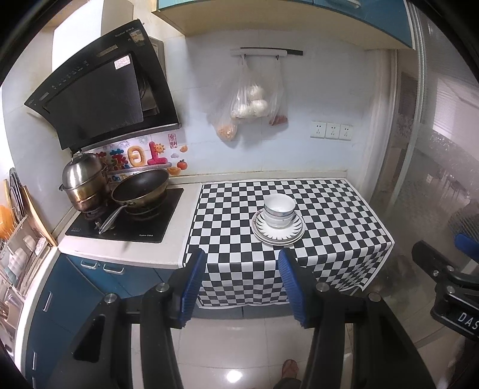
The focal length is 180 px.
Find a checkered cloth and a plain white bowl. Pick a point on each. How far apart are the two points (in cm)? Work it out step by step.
Checkered cloth: pixel (345, 245), depth ≈ 57.9 cm
Plain white bowl: pixel (278, 204), depth ≈ 61.1 cm
Gap across the image ≈ 29.6 cm
Depth gap = 61.1 - 57.9 = 3.2 cm
Straight-line distance = √(gap across the image² + depth gap²) = √(29.6² + 3.2²) = 29.8 cm
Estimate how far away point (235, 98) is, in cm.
65.7
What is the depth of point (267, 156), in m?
0.913
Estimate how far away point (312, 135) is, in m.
0.835
